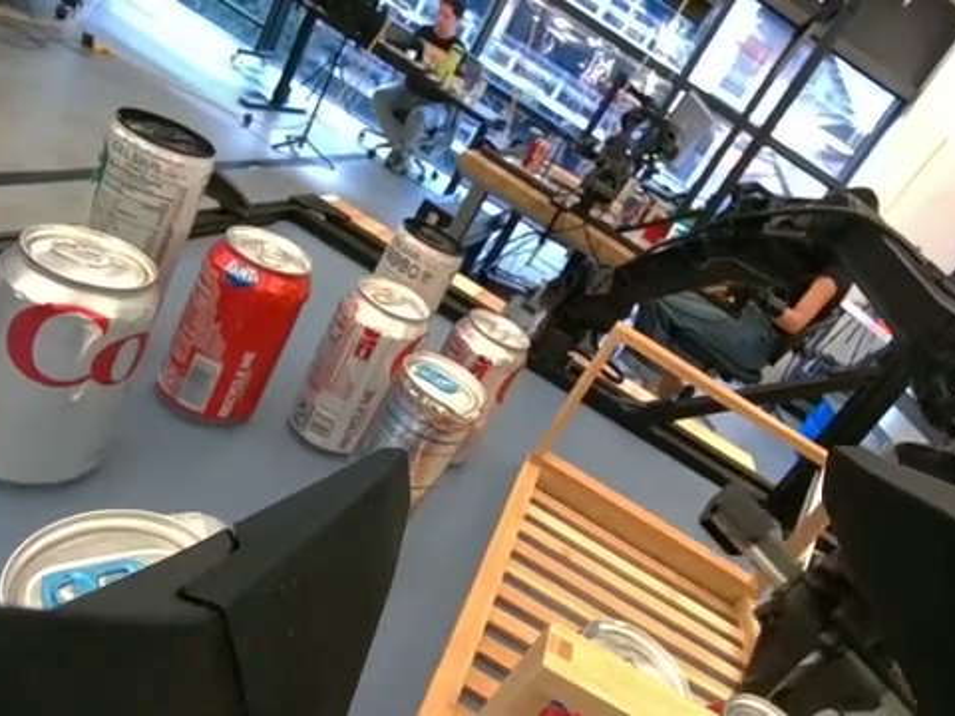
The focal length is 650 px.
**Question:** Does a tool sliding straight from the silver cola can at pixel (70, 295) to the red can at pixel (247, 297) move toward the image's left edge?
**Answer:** no

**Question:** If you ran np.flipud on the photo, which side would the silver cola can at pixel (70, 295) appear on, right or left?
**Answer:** left

